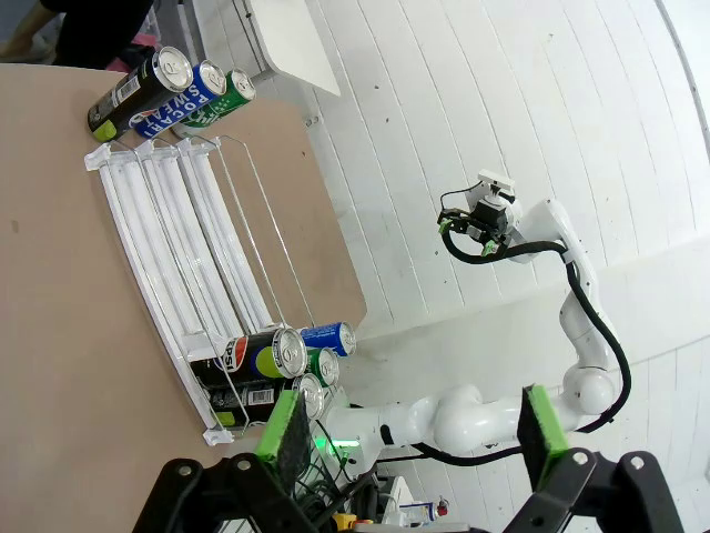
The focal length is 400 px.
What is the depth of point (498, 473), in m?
2.112
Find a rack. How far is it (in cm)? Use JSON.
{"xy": [193, 274], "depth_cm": 50.1}
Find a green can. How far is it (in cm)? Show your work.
Location: (322, 365)
Endpoints: (322, 349), (322, 384)
Size in pixels = 384 - 349 = 35 px
Actual size: about 4.5 cm
Depth = focal length * actual size / size in pixels = 400 * 4.5 / 35 = 51.4 cm
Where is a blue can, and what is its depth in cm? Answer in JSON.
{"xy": [208, 86], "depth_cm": 41.7}
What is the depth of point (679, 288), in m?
1.556
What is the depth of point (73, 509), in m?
0.258
